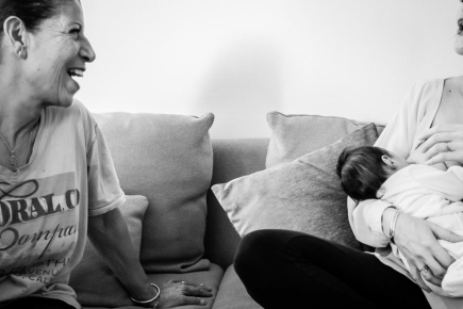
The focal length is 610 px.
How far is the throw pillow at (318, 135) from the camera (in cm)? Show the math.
Edge pixels: (267, 121), (368, 123)
Physical size ≈ 34.2 cm
Size in pixels = √((368 − 267)² + (123 − 121)²) = 101 px
Distance = focal length × physical size / size in pixels = 610 × 34.2 / 101 = 206.6 cm
